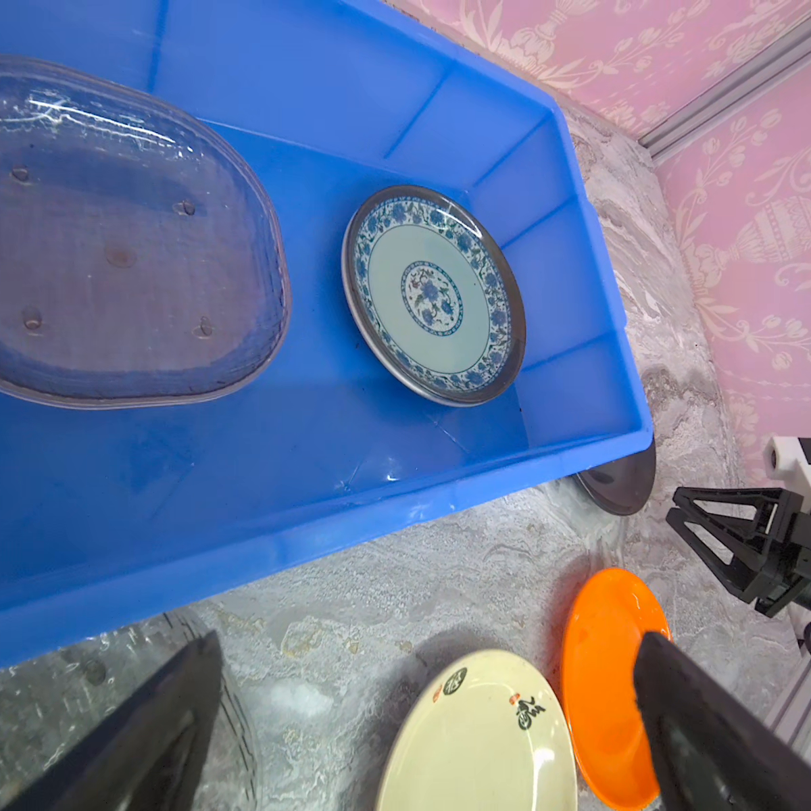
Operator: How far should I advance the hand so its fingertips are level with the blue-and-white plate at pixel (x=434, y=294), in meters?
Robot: 0.258 meters.
